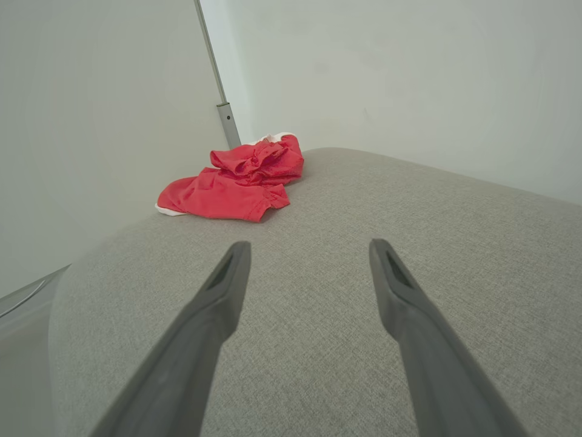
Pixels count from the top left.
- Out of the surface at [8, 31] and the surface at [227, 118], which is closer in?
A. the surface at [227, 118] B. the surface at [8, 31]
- B
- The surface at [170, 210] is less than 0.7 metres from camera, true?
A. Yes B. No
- A
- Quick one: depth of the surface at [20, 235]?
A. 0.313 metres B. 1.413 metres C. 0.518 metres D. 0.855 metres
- D
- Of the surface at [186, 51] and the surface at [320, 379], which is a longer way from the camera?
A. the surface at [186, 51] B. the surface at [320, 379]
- A
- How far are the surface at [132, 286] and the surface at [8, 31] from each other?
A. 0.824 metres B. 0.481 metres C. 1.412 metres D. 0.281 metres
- A
